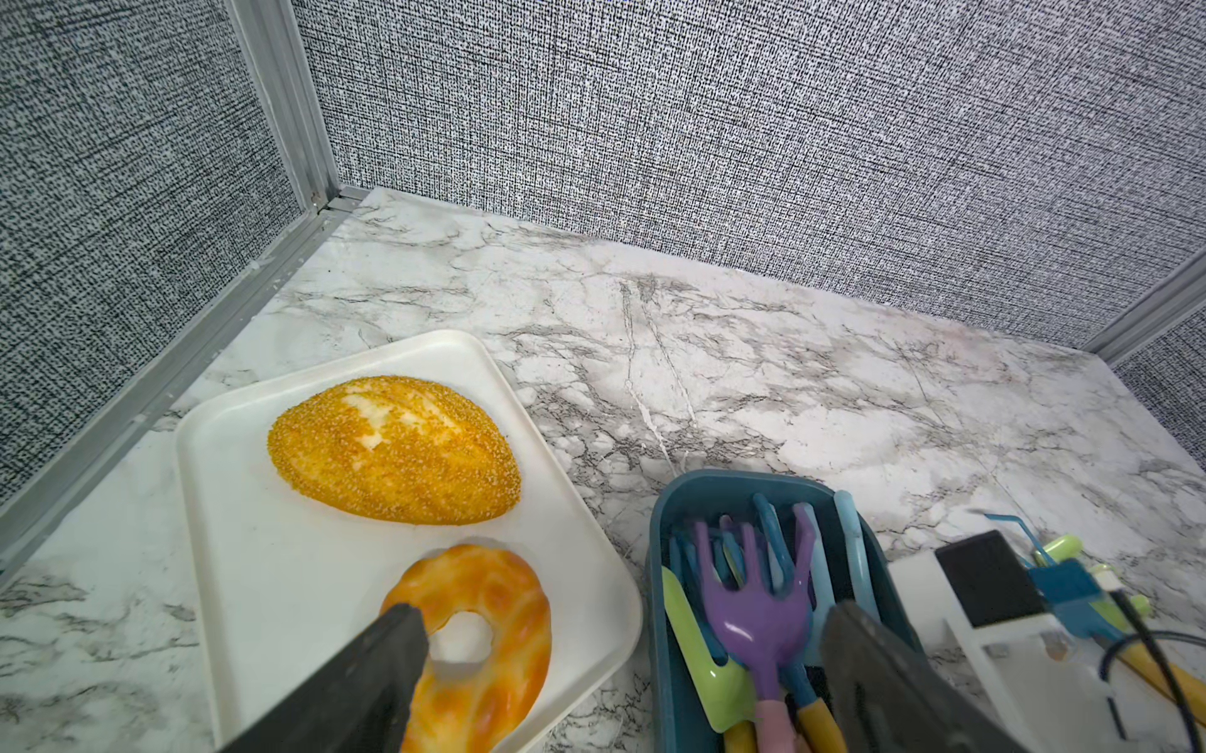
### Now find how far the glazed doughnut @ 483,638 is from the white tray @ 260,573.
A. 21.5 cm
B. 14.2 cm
B.

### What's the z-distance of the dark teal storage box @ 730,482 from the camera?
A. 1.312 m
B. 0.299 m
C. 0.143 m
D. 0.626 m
B.

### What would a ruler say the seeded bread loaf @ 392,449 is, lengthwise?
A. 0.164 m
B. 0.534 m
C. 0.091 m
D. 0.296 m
A.

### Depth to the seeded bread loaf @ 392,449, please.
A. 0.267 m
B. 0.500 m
A.

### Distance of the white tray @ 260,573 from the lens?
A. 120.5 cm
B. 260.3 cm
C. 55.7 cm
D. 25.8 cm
D.

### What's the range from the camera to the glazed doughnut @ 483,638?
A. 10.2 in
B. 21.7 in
A.

